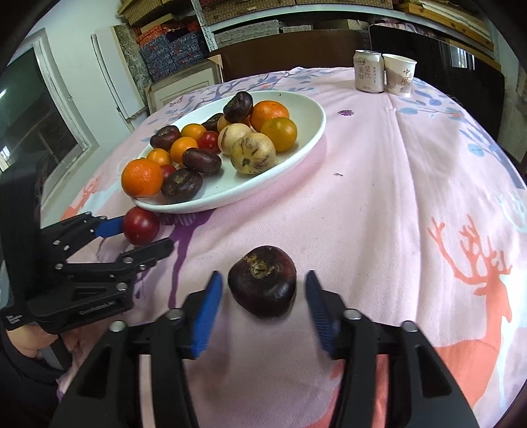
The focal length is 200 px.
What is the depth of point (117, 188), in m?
0.275
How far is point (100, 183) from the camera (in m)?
0.313
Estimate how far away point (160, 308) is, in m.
0.136
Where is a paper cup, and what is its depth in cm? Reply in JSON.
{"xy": [399, 74], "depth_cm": 24.0}
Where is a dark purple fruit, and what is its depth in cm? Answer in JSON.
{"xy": [263, 285], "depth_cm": 10.5}
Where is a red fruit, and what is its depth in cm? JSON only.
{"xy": [142, 226], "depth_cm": 16.3}
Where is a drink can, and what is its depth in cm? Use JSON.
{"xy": [368, 71], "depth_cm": 26.8}
